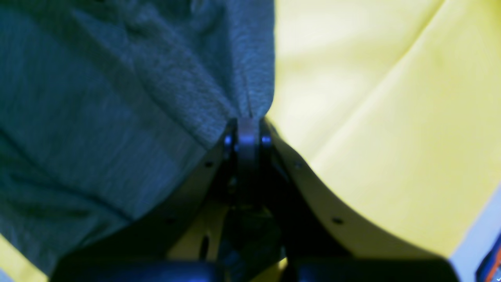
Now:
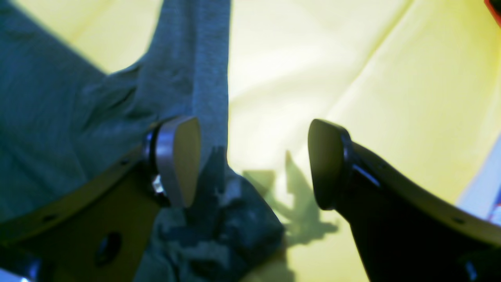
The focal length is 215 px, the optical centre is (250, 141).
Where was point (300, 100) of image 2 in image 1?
[340, 86]
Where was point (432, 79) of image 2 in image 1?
[484, 76]
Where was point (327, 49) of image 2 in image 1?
[375, 30]
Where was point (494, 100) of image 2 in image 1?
out of view
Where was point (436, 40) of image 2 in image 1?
[492, 33]
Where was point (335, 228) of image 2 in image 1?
hidden
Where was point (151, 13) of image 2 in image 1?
out of view
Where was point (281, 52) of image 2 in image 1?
[324, 27]
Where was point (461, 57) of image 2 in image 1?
out of view
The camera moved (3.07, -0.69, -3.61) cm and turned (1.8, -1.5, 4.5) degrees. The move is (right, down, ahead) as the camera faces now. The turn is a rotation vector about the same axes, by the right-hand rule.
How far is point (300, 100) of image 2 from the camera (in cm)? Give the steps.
Same point in image 1: (340, 86)
Lens distortion: small
Without the rotation = (340, 86) rotated by (-1.8, 1.5, -4.5) degrees = (342, 85)
Disparity in x = 342 - 300 = 42 px
Pixels from centre = 342 - 250 = 92 px
Depth = (focal length * move right - pixels from centre * move ahead) / disparity = (215 * 3.07 - 92 * (-3.61)) / 42 = (660.05 - (-332.12)) / 42 = 992.17 / 42 = 23.6 cm
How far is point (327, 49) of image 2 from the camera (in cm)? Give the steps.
Same point in image 1: (375, 30)
Lens distortion: small
Without the rotation = (375, 30) rotated by (-1.8, 1.5, -4.5) degrees = (372, 27)
Disparity in x = 372 - 327 = 45 px
Pixels from centre = 372 - 250 = 122 px
Depth = (focal length * move right - pixels from centre * move ahead) / disparity = (215 * 3.07 - 122 * (-3.61)) / 45 = (660.05 - (-440.42)) / 45 = 1100.47 / 45 = 24.5 cm
